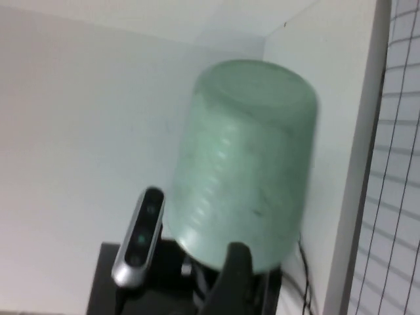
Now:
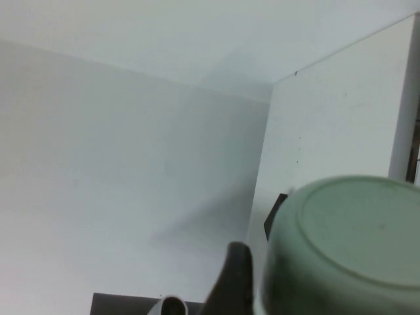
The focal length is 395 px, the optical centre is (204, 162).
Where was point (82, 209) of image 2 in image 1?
[86, 167]
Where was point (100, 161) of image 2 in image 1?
[101, 123]
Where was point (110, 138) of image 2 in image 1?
[109, 100]
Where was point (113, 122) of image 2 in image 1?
[111, 85]
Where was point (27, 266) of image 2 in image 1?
[38, 220]
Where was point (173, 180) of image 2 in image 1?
[170, 139]
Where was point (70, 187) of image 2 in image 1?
[74, 147]
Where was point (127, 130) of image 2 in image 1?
[125, 93]
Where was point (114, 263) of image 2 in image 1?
[118, 216]
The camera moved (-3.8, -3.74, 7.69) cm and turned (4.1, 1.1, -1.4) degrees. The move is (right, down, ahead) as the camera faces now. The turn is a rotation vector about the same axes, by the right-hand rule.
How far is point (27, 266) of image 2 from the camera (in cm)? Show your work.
Same point in image 1: (38, 220)
Lens distortion: small
With the camera's turn undone = (38, 220) rotated by (-4.1, -1.1, 1.4) degrees = (25, 246)
Shift in y = 246 - 266 = -20 px
Pixels from centre = 246 - 162 = 84 px
Depth = (focal length * move down - pixels from centre * move ahead) / shift = (395 * (-3.74) - 84 * 7.69) / (-20) = (-1477.3 - 645.96) / (-20) = -2123.26 / (-20) = 106.2 cm
